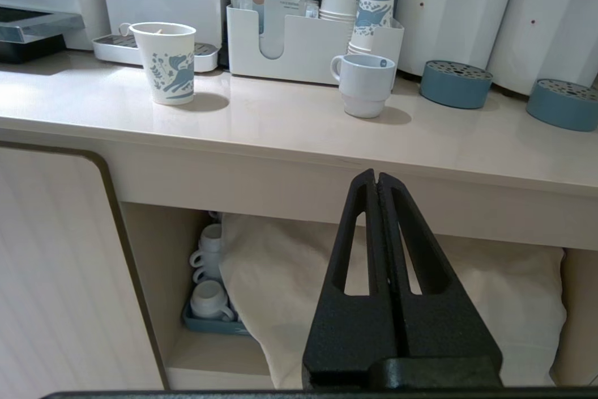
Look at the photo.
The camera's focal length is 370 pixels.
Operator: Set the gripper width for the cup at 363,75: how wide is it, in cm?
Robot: Something like 7.4 centimeters.
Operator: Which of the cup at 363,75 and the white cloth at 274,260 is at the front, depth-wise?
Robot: The cup sits closer.
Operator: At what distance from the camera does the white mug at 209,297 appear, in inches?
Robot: Approximately 29.4 inches.
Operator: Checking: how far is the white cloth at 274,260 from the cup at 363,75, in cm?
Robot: My estimate is 40.2 centimeters.
